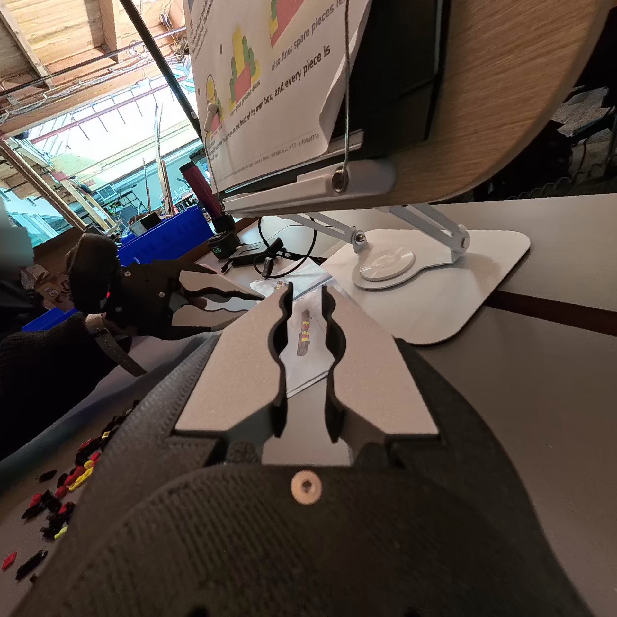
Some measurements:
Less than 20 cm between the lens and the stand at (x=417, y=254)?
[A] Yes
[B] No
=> B
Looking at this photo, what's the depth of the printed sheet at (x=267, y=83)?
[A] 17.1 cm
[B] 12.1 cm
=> A
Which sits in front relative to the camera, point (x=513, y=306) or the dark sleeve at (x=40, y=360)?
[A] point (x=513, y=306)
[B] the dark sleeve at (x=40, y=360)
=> A
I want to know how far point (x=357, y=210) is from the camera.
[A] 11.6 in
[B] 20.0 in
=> B
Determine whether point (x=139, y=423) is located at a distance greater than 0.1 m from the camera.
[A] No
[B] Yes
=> A
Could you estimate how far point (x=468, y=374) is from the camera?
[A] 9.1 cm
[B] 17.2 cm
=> B
